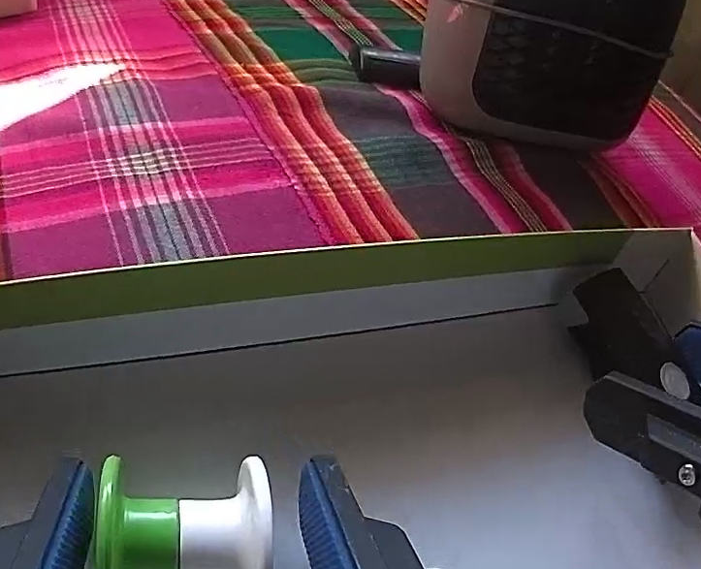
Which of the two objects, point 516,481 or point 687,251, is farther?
point 687,251

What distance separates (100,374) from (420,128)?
0.170m

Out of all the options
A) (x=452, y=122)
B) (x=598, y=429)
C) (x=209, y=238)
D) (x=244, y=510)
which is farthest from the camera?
(x=452, y=122)

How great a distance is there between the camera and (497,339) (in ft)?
0.587

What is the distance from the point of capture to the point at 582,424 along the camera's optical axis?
169 millimetres

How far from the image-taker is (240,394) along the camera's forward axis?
0.145m

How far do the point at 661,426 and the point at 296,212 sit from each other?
12.8 cm

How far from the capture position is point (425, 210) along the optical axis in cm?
21.3

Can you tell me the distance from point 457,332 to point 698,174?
0.246m

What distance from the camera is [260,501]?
98 mm

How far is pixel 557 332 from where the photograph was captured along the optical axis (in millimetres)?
188

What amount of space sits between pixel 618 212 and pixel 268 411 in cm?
19.1

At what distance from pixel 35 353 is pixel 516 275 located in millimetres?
133

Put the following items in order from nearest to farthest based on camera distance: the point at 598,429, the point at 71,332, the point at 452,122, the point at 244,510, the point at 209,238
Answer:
the point at 244,510, the point at 71,332, the point at 598,429, the point at 209,238, the point at 452,122

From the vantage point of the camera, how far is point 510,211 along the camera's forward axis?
0.228 m

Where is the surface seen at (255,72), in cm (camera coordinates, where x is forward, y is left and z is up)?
(25.0, 3.8, 9.4)

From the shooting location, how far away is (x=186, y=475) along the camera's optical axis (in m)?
0.128

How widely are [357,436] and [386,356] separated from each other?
0.026 m

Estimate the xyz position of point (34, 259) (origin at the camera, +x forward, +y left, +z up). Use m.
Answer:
(0.155, 0.090, 0.008)

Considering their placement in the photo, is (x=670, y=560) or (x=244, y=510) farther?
(x=670, y=560)

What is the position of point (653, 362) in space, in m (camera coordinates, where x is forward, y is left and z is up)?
(0.164, -0.093, -0.021)

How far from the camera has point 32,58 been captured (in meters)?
0.221

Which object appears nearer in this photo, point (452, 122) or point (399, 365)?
point (399, 365)
